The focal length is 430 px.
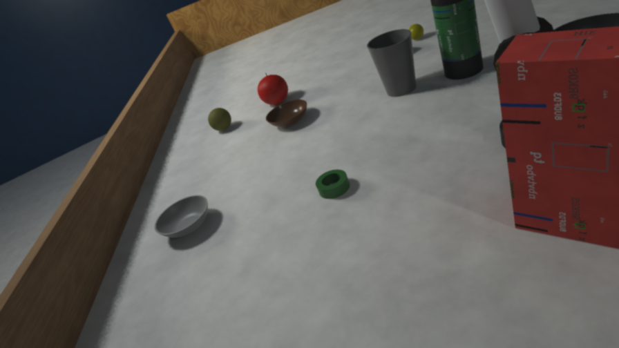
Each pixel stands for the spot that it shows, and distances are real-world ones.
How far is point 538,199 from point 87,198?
0.71 meters

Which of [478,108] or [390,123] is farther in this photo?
[390,123]

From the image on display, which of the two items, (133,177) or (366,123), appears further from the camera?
(133,177)

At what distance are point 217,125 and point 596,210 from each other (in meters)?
0.81

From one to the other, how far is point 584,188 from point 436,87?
482 millimetres

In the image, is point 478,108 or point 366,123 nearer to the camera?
point 478,108

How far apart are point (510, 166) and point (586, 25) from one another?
0.49 meters

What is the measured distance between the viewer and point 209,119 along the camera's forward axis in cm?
104.5

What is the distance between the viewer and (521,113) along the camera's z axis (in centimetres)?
42.3

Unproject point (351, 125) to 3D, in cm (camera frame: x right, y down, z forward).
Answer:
(8.4, -9.8, 86.9)

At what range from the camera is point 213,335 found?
1.800ft

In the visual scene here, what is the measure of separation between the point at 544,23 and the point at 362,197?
0.34 metres

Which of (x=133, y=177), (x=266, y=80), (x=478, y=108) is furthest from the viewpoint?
(x=266, y=80)

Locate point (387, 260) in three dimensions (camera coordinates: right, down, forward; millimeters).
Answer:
(99, 110, 549)

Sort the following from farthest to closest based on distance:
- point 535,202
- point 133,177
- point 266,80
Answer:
1. point 266,80
2. point 133,177
3. point 535,202

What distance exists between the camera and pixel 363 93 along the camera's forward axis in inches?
38.13

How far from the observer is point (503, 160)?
2.054 feet

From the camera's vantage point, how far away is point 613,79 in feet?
1.16

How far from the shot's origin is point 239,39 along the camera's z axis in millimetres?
1774

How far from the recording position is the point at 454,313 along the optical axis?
45.8cm

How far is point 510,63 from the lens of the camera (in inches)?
15.69

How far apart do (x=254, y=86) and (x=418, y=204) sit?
2.551 ft

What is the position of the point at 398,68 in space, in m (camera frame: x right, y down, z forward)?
(0.177, -0.208, 0.855)
